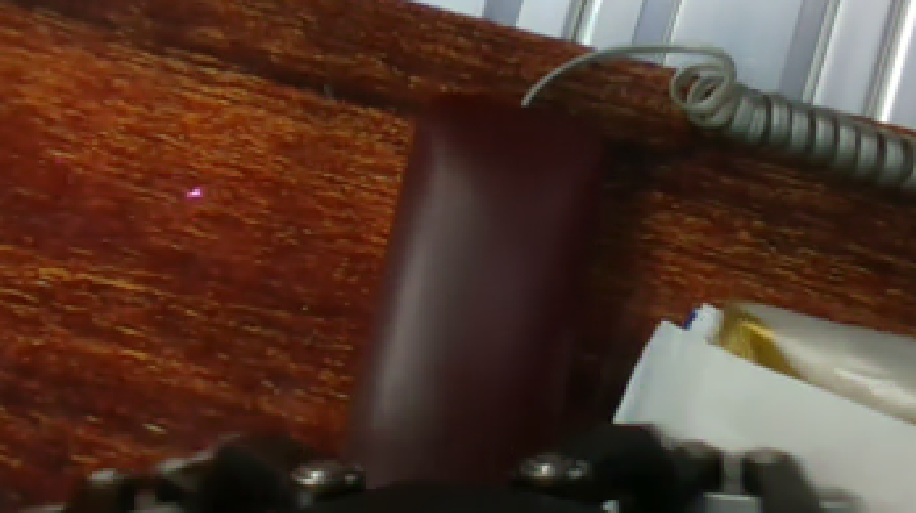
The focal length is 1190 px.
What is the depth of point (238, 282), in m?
0.302
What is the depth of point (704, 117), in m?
0.293
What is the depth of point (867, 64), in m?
0.307
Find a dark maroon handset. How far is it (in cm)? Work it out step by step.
Location: (493, 227)
Opposite edges: (384, 284), (573, 317)
Apparent size = sqrt((573 - 384)**2 + (317 - 284)**2) = 192 px
Actual size ~ 4.5 cm
Depth = focal length * actual size / apparent size = 1190 * 4.5 / 192 = 27.9 cm
